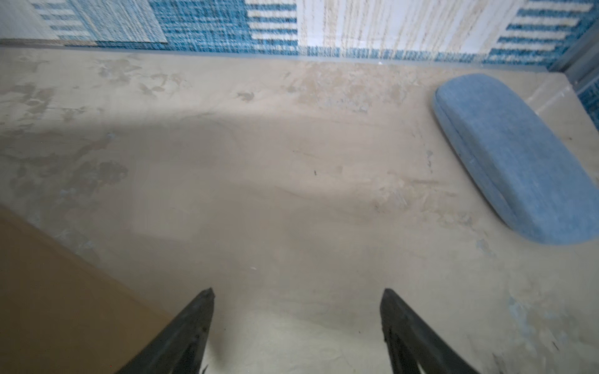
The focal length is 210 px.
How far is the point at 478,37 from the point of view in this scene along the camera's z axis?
0.27 m

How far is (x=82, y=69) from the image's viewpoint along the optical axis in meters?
0.30

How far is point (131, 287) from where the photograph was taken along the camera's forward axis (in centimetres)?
17.0

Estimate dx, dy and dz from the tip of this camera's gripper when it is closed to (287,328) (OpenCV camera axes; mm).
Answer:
(-5, 48, 58)

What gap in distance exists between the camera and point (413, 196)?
19.1 cm

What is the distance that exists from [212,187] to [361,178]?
144 mm

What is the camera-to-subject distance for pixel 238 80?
27.2cm

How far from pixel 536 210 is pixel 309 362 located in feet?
0.61

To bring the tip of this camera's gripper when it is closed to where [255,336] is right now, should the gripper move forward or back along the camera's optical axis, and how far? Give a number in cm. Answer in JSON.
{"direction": "forward", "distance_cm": 5.7}

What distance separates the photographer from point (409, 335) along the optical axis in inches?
2.82

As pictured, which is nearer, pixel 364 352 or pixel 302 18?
pixel 364 352

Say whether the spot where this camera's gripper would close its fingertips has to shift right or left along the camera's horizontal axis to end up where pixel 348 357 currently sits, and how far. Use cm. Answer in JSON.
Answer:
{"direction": "right", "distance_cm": 3.7}

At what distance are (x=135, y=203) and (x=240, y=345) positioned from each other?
156 mm

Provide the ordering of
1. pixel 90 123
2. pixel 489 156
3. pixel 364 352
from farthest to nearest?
pixel 90 123 → pixel 489 156 → pixel 364 352

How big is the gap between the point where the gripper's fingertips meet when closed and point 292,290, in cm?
7.4

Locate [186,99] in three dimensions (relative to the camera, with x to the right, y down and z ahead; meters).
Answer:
(-0.137, -0.099, 0.262)

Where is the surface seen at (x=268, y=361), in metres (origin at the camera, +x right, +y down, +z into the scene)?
(-0.019, 0.114, 0.145)

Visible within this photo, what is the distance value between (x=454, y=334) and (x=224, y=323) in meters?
0.16

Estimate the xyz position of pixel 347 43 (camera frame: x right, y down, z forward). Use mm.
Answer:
(73, -187, 300)

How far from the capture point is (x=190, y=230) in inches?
7.41

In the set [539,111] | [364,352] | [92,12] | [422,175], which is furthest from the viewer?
[92,12]

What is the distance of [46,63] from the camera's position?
0.31 meters

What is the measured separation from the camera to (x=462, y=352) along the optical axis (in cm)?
14.2

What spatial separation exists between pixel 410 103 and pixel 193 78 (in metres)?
0.27

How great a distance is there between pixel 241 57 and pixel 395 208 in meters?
0.27

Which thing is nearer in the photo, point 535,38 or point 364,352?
point 364,352

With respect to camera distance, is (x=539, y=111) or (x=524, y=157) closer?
(x=524, y=157)
